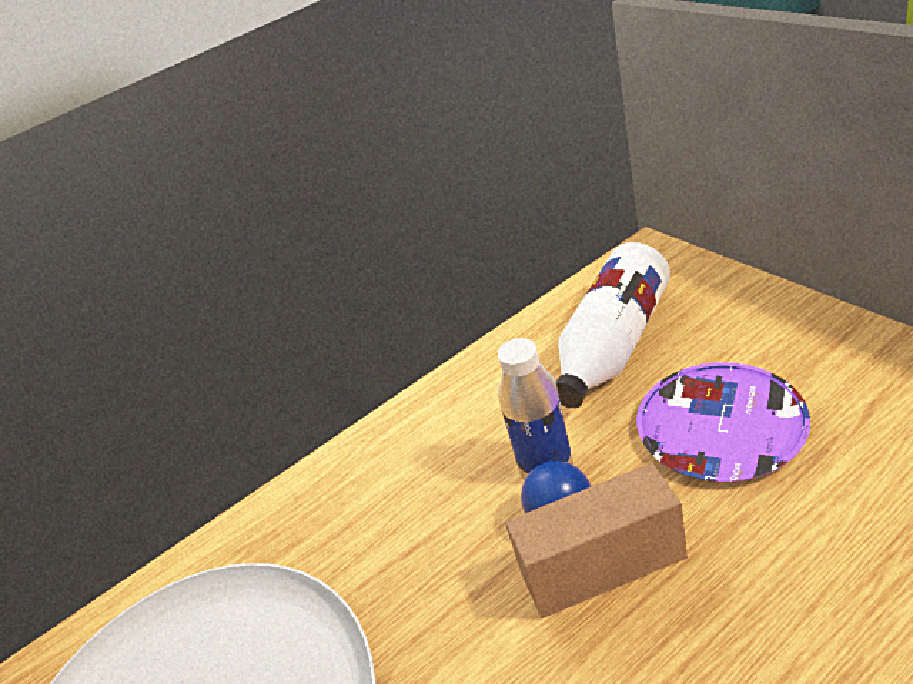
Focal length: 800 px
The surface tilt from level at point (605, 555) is 90 deg.
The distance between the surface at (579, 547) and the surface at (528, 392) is 0.126 m.
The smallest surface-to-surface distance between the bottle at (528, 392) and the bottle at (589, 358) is 0.031 m.
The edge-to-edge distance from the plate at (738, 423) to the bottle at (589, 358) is 0.032 m.
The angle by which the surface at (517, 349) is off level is 0 deg.
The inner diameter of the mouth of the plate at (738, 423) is 0.130 m.
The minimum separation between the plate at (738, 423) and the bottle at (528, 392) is 0.059 m.
